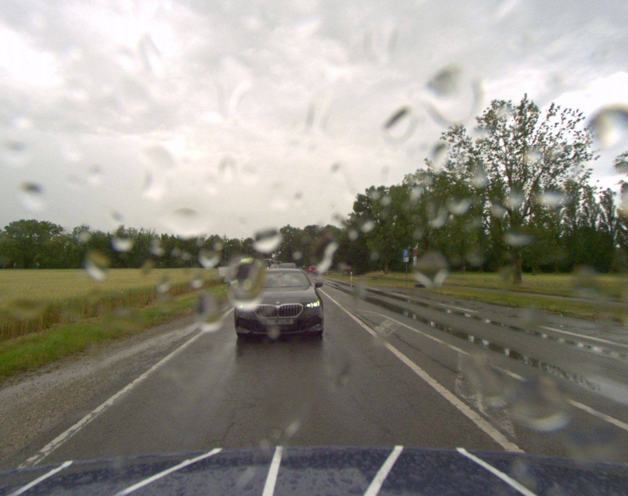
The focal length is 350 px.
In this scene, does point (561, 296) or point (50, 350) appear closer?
point (50, 350)

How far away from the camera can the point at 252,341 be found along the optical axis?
7.56 m

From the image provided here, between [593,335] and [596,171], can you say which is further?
[596,171]

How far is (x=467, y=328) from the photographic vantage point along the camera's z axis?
9.54 m

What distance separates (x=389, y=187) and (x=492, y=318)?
44148mm

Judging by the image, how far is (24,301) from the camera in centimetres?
1082

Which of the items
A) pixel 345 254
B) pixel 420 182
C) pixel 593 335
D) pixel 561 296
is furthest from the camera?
pixel 345 254

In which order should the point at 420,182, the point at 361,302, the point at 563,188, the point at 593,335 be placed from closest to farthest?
1. the point at 593,335
2. the point at 361,302
3. the point at 563,188
4. the point at 420,182

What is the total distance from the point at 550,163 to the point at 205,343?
87.0 feet

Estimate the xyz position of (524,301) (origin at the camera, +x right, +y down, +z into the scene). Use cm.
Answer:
(1004, 268, 1806)

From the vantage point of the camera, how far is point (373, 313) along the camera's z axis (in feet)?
40.6

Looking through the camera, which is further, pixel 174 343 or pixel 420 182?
pixel 420 182

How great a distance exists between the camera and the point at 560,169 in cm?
2771

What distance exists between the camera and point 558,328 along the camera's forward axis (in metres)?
10.3

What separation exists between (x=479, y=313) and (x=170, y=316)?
10.7m

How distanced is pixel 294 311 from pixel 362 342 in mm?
1697

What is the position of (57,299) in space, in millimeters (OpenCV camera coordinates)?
(-8895, 1784, 11258)

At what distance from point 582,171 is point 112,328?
3069cm

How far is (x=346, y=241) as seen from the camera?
6818 centimetres

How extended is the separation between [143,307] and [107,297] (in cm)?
304

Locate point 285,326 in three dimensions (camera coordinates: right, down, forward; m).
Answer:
(-0.59, 1.53, 6.69)

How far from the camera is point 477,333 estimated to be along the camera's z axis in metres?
8.96

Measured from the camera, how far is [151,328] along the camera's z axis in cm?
905
